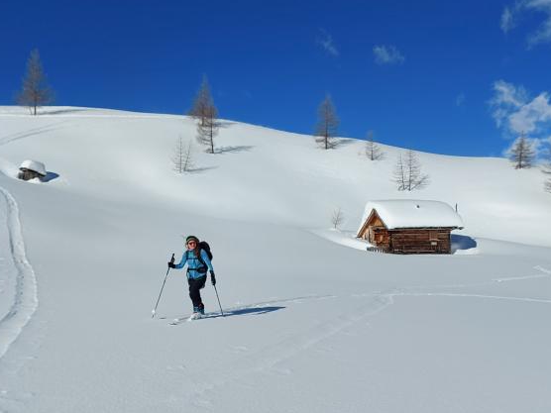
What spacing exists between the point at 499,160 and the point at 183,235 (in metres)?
60.1

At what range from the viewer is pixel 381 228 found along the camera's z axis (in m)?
33.0

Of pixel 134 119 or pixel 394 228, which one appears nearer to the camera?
pixel 394 228

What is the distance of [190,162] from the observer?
46849 millimetres

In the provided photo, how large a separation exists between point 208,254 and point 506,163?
6549cm

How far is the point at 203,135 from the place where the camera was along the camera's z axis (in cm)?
5366

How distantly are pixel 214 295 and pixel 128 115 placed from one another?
198 feet

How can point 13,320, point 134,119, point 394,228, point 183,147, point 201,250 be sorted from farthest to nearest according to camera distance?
1. point 134,119
2. point 183,147
3. point 394,228
4. point 201,250
5. point 13,320

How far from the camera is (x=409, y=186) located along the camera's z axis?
50.7 metres

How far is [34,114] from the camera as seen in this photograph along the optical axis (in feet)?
185

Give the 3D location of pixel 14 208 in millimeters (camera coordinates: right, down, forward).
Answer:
(-13291, 104, 19892)

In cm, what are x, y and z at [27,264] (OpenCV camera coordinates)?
(-743, 175, 1171)

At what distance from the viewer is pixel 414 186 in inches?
2018

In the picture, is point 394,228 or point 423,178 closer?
point 394,228

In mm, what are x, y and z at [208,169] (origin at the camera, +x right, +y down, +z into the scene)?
(-7779, -4238, 46394)

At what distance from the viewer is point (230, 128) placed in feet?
211

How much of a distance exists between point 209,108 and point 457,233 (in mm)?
36198

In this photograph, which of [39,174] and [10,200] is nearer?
[10,200]

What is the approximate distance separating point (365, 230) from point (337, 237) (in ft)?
11.5

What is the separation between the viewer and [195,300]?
25.8 ft

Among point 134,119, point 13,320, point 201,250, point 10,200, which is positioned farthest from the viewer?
point 134,119

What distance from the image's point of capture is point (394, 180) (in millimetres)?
52170

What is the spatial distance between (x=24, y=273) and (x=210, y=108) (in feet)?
162
